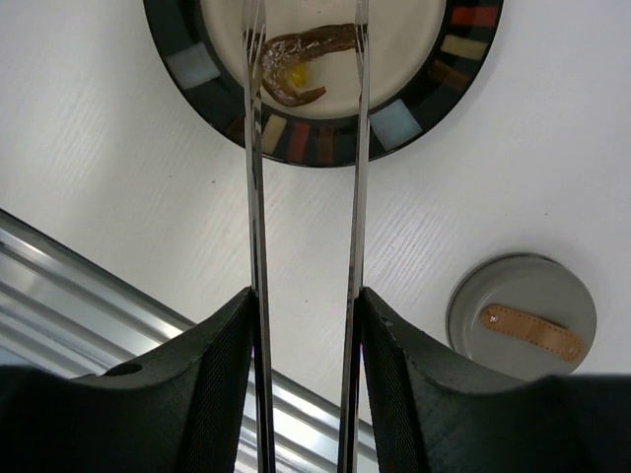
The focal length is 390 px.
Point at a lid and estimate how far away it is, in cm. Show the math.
Pixel: (523, 315)
Edges: (455, 290), (592, 340)
Apparent size = √((592 - 455)² + (340 - 290)²) = 146 px
Real size ≈ 10.5 cm
Depth = focal length · real size / apparent size = 390 · 10.5 / 146 = 28.0 cm
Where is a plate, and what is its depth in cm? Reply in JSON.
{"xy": [296, 138], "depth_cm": 25.8}
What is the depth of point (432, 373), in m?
0.071
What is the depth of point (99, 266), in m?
0.300
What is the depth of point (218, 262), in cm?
29.7
